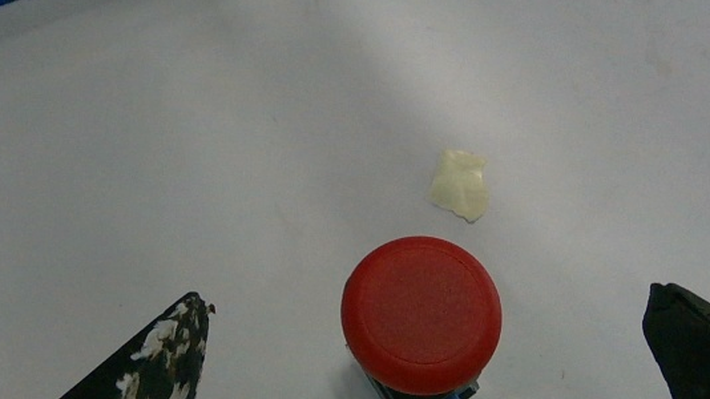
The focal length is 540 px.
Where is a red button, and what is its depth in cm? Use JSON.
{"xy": [420, 314], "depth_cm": 12.4}
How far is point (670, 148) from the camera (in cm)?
23.8
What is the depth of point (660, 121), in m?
0.246
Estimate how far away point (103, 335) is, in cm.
19.9
